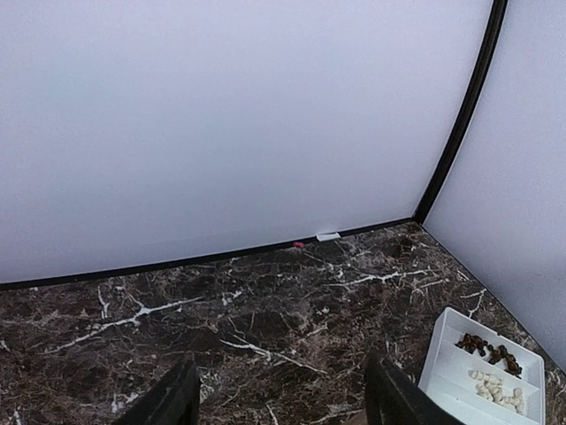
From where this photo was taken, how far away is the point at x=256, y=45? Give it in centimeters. 40.7 centimeters
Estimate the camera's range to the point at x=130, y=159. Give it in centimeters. 42.4 centimeters
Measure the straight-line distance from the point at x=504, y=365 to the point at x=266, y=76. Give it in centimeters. 70.0 centimeters
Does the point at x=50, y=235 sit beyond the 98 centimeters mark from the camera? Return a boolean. False
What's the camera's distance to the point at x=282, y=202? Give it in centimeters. 61.7 centimeters
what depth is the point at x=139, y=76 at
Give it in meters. 0.360 meters
